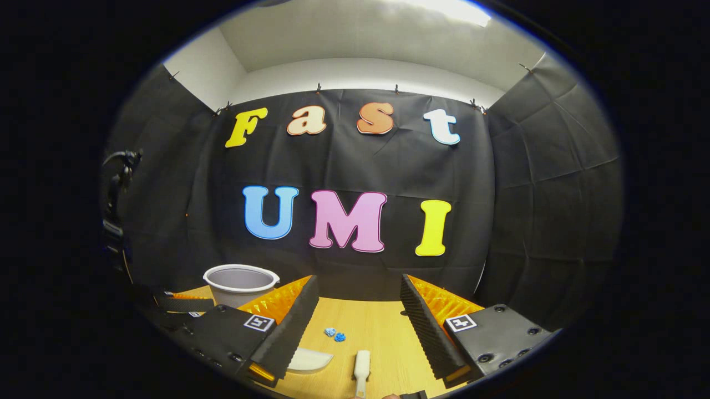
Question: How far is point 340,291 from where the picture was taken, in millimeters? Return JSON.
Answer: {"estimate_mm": 819}

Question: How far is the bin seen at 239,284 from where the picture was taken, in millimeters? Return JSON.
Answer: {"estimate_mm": 474}

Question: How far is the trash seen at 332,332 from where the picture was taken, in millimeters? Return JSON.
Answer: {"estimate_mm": 466}

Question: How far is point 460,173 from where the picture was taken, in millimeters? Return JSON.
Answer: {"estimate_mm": 861}

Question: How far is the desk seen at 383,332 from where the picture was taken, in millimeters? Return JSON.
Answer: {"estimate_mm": 488}

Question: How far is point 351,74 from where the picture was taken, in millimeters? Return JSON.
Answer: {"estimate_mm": 1037}

